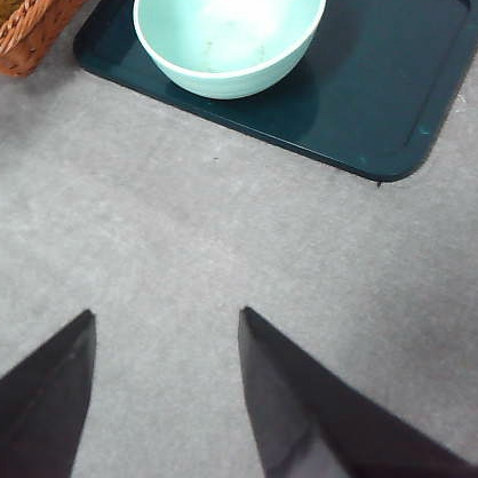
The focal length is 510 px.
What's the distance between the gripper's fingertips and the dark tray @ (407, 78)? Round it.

29 cm

